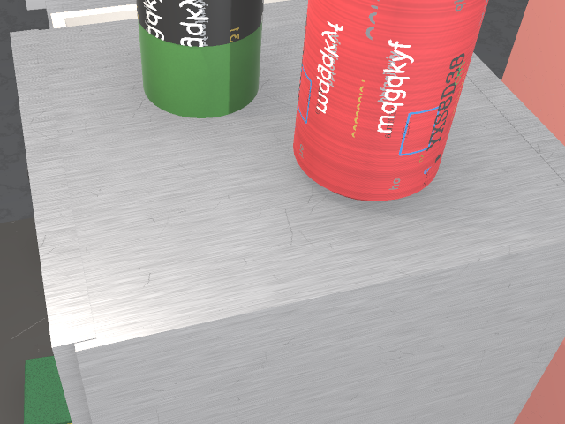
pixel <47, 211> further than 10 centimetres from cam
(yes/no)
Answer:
yes
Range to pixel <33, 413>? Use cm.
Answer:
73.9
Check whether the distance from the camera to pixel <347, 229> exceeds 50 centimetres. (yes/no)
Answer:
no
